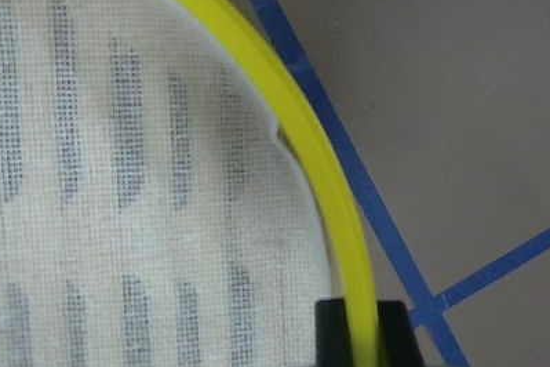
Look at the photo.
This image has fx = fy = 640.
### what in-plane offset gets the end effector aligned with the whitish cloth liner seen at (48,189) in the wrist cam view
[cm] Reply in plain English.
8.2 centimeters to the left and 3.6 centimeters up to line up with the whitish cloth liner seen at (48,189).

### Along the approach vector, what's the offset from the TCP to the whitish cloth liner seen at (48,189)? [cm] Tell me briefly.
About 1.3 centimeters, forward only.

